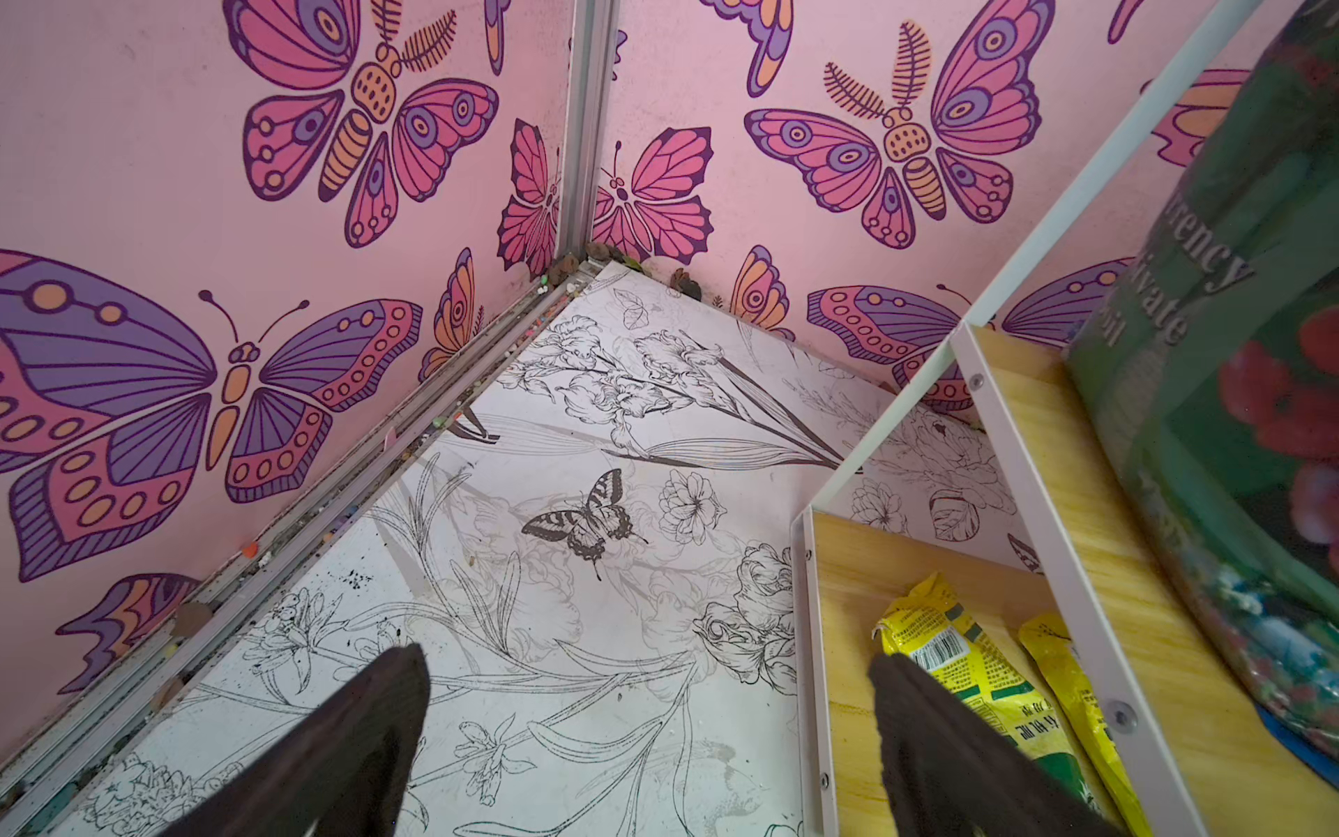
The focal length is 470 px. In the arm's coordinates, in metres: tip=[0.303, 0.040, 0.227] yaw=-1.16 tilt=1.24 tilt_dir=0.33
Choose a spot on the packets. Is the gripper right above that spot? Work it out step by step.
Packets: at (950, 652)
Going straight down, the gripper lands at: (559, 808)
Error right in the image ~ 0.211 m
Error up in the image ~ 0.063 m
Image right, in the arm's axes = (cos(yaw), sin(yaw)) = (cos(-1.16), sin(-1.16)) = (0.399, -0.917)
Image up, in the arm's axes = (-sin(yaw), cos(yaw)) = (0.917, 0.399)
Move = error right * image right + error up * image up = 0.211 * (0.399, -0.917) + 0.063 * (0.917, 0.399) = (0.142, -0.168) m
Target = tip + move = (0.303, 0.040) + (0.142, -0.168) = (0.445, -0.128) m
Length of the move = sqrt(0.142**2 + (-0.168)**2) = 0.220 m
Lined up (within 0.02 m)? 0.220 >= 0.02, so no
